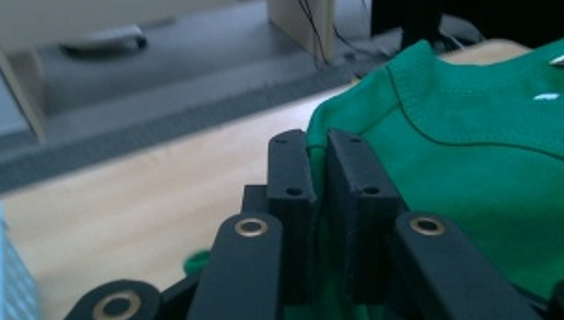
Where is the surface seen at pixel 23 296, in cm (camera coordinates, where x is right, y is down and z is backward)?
(-15.8, 8.3, -24.3)

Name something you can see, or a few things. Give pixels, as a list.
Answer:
- green cloth (529,169)

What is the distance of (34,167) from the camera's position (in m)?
1.208

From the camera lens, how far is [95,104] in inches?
57.16

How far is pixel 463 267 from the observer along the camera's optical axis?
6.2 cm

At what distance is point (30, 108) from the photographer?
1249 millimetres

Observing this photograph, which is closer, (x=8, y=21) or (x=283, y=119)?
(x=283, y=119)

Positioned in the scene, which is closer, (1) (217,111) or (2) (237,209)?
(2) (237,209)

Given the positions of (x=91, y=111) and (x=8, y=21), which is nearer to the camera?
(x=8, y=21)

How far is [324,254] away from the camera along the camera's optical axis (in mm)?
96

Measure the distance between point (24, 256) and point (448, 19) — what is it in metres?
1.558

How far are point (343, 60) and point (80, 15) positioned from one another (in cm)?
99.5

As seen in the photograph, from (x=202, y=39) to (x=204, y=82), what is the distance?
379 millimetres

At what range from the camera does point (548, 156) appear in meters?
0.158

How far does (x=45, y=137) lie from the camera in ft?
4.276

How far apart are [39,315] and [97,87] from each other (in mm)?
1442

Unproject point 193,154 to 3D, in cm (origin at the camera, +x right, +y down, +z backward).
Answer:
(-8.7, -0.6, -39.4)

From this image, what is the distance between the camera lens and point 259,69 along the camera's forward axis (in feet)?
5.317
